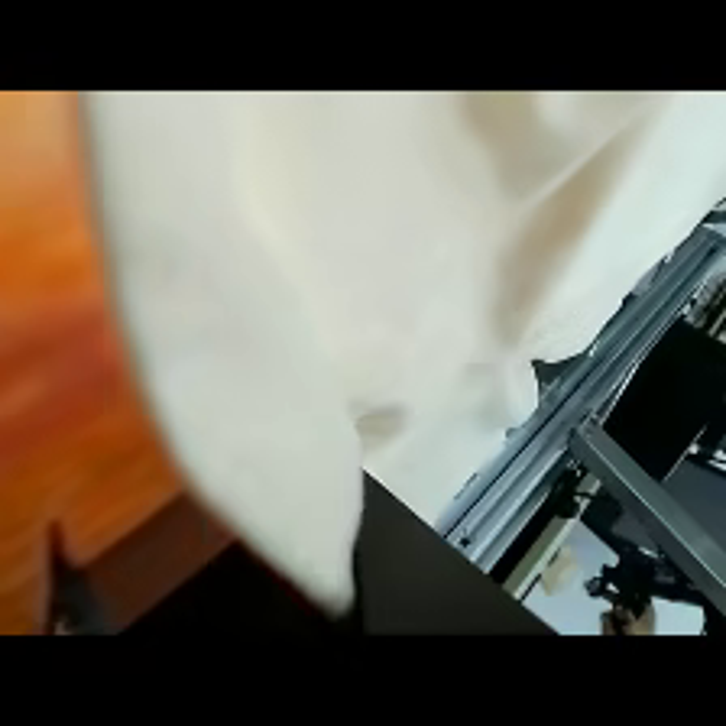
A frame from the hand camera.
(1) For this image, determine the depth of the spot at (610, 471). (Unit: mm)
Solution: around 535mm
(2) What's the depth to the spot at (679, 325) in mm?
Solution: around 674mm
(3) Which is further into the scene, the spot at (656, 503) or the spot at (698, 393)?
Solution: the spot at (698, 393)
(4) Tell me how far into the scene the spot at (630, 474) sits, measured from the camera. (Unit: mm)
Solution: around 531mm
